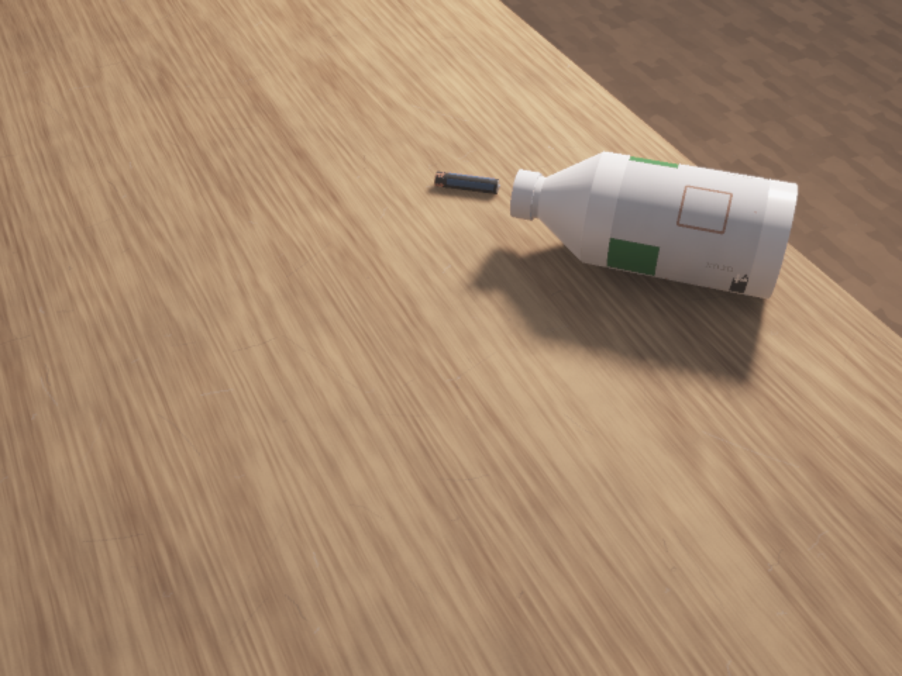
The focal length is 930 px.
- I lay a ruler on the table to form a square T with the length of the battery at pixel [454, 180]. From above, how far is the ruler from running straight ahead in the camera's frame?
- 13°
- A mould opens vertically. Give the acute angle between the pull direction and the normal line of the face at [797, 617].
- 0°
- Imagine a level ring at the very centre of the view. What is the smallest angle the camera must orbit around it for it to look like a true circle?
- 44°
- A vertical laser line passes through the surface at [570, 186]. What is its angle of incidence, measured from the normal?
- 43°
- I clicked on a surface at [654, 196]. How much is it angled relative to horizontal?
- 30°
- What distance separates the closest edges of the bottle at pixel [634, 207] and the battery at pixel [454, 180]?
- 38 mm
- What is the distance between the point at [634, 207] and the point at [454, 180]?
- 149 mm
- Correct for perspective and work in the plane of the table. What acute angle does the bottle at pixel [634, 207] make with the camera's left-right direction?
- 18°
